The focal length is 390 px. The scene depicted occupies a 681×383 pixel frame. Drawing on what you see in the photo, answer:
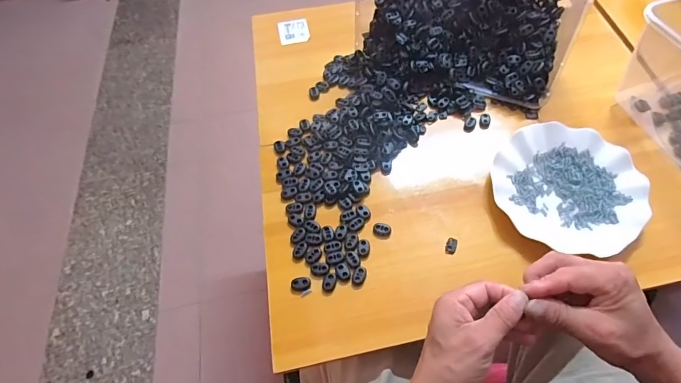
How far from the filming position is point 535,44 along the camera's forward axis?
1.780ft

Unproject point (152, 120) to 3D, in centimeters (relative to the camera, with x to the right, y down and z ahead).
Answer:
(-59.7, -22.9, 134.9)

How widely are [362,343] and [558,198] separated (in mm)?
297

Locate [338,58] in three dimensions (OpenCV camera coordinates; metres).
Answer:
(0.001, -0.212, 0.633)

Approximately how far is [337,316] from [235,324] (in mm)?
577

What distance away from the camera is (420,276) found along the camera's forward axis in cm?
43.6

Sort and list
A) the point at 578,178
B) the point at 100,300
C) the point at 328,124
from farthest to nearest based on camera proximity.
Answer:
1. the point at 100,300
2. the point at 328,124
3. the point at 578,178

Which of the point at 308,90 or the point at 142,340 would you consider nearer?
the point at 308,90

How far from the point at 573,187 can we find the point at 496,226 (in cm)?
11.6

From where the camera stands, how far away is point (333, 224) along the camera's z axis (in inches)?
18.83

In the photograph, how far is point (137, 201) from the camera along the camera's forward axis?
1174 mm

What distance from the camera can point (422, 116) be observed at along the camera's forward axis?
553mm

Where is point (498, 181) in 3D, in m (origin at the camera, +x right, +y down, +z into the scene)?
(0.196, -0.012, 0.462)

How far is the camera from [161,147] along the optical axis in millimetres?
1288

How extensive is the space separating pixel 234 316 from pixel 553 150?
0.768 m

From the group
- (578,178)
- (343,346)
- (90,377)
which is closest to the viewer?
(343,346)

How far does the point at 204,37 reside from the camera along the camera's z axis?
1490mm

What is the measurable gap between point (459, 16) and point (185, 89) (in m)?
1.047

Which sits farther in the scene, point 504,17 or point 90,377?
point 90,377

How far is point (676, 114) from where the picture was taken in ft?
1.660

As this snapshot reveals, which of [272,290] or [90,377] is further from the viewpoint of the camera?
[90,377]

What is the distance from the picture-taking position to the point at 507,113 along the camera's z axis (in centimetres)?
55.2

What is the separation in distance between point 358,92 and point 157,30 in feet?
4.414
